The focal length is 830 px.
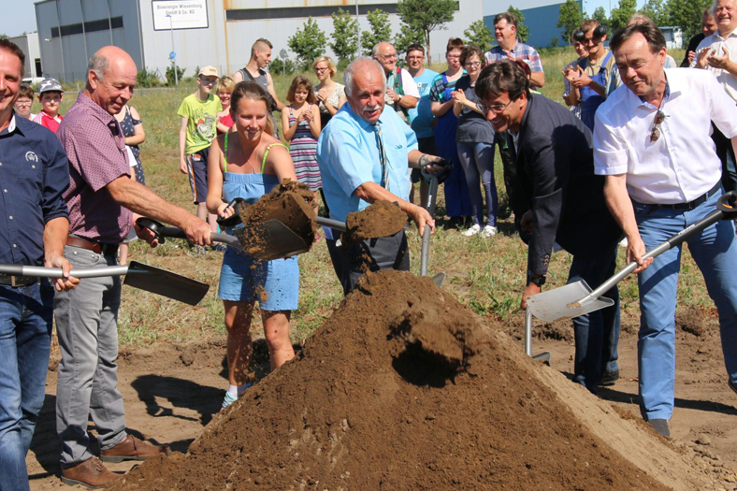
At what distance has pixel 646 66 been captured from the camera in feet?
14.0

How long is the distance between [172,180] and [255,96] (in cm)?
959

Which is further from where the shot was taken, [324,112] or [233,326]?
[324,112]

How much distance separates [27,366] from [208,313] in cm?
356

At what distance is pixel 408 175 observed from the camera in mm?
4912

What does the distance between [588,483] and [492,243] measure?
5.68 m

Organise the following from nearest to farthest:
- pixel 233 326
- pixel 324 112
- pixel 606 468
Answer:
pixel 606 468, pixel 233 326, pixel 324 112

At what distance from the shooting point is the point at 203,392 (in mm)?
5734

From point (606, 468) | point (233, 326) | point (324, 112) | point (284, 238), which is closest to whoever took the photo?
point (606, 468)

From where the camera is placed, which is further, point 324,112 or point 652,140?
point 324,112

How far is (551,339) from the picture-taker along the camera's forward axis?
6536 millimetres

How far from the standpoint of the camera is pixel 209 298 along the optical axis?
7.46 m

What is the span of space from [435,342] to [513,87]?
1695 millimetres

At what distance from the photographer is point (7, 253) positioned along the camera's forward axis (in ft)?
11.2

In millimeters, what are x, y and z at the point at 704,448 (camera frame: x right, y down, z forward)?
(1761, 1069, 4469)

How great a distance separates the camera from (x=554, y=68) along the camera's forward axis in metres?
29.1

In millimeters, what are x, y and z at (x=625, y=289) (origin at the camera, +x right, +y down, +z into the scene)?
(2188, 382, 7304)

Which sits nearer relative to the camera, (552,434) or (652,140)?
(552,434)

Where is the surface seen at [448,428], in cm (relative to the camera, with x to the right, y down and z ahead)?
(32, 74, 337)

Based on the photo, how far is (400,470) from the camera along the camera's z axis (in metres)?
3.28

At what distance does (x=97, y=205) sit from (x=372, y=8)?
190 feet

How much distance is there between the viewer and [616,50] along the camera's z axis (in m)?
4.36

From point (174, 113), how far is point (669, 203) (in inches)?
752
